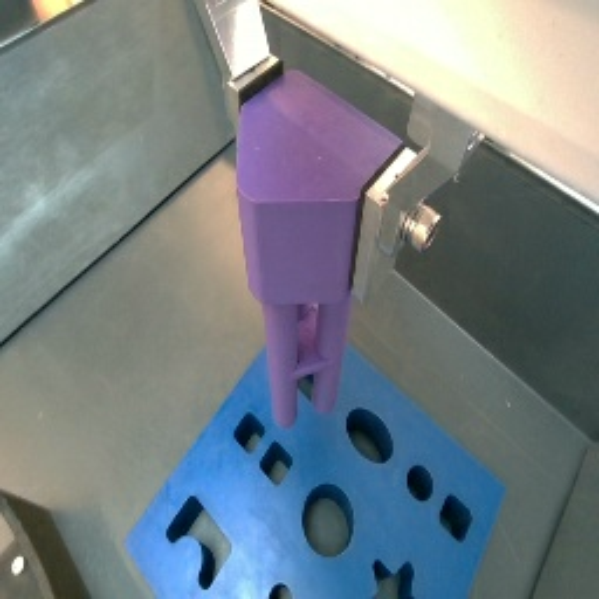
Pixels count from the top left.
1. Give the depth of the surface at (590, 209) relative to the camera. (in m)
around 0.274 m
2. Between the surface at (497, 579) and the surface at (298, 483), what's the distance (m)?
around 0.190 m
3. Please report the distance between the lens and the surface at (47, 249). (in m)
around 0.438 m
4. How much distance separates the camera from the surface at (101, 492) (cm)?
around 36.1 cm
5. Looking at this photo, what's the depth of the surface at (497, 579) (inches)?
around 12.7 in
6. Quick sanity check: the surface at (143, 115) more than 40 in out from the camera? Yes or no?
no
